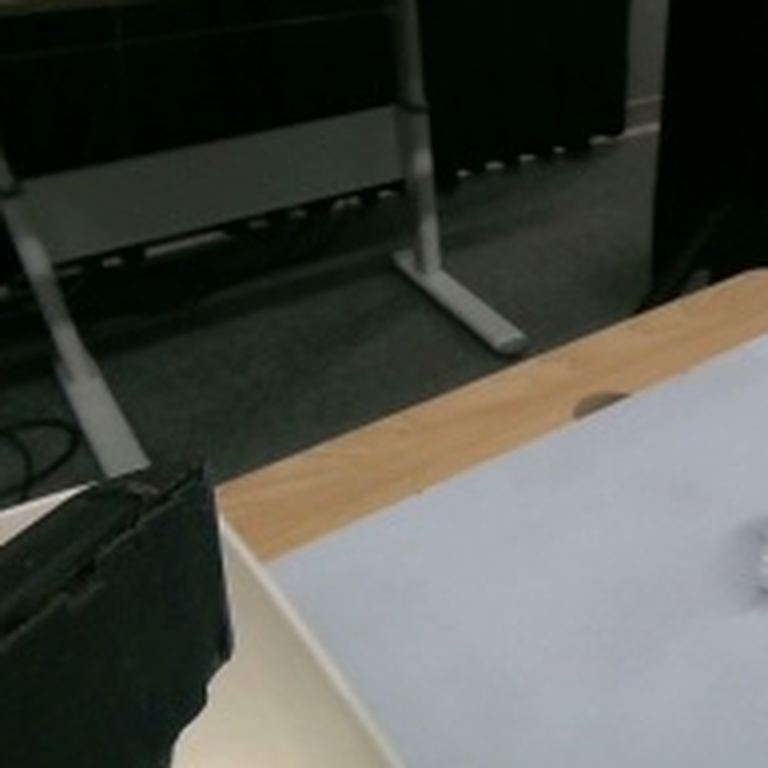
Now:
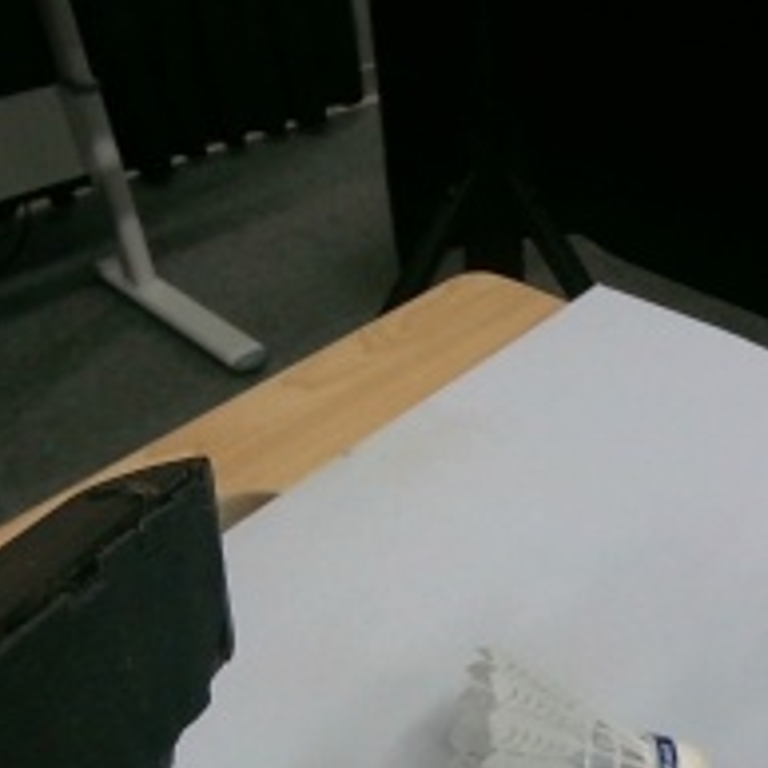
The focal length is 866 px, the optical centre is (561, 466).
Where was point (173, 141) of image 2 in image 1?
[462, 158]
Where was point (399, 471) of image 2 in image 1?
[722, 387]
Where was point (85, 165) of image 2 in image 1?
[403, 171]
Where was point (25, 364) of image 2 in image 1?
[333, 329]
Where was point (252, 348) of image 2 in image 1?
[515, 336]
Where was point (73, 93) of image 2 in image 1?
[407, 112]
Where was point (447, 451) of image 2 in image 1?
[755, 379]
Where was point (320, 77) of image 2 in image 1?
[588, 111]
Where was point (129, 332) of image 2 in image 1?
[414, 312]
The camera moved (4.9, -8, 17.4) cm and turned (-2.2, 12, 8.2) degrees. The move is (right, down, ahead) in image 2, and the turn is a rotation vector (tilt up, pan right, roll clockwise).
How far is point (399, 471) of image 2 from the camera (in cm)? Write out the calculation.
Match in image 1: (722, 387)
Lens distortion: small
Without the rotation = (722, 387) rotated by (2.2, -12, -8.2) degrees = (525, 346)
Disparity in x = 525 - 399 = 126 px
Pixels from centre = 525 - 561 = -36 px
Depth = (focal length * move right - pixels from centre * move ahead) / disparity = (866 * 4.9 - (-36) * 17.4) / 126 = (4243.4 - (-626.4)) / 126 = 4869.8 / 126 = 38.6 cm
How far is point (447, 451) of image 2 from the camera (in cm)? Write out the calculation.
Match in image 1: (755, 379)
Lens distortion: small
Without the rotation = (755, 379) rotated by (2.2, -12, -8.2) degrees = (555, 334)
Disparity in y = 334 - 451 = -117 px
Pixels from centre = 334 - 466 = -132 px
Depth = (focal length * move down - pixels from centre * move ahead) / disparity = (866 * (-8) - (-132) * 17.4) / (-117) = (-6928 - (-2296.8)) / (-117) = -4631.2 / (-117) = 39.6 cm
